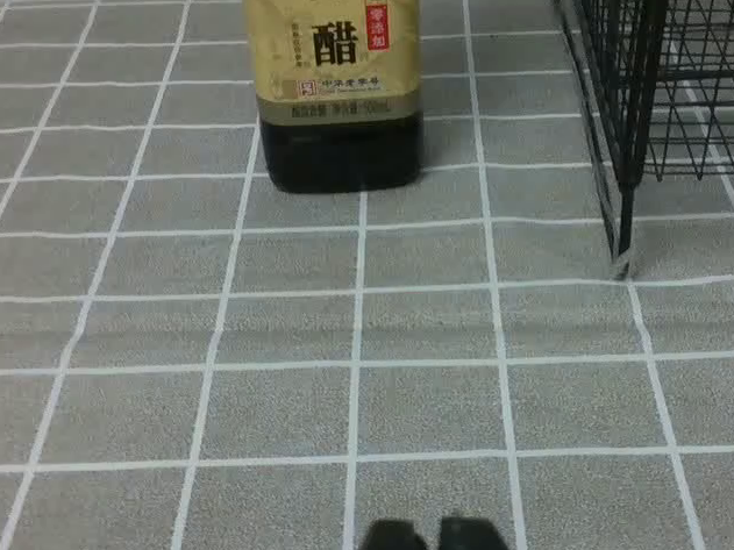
depth to the tall bottle @ 339,44 (millimeters): 379
depth of point 506,37 (millimeters): 519
real distance the tall bottle @ 339,44 to point 261,312 (millimeters): 99
point 699,226 distance to camera (millimeters): 392
point 85,106 depth value (millimeters): 482
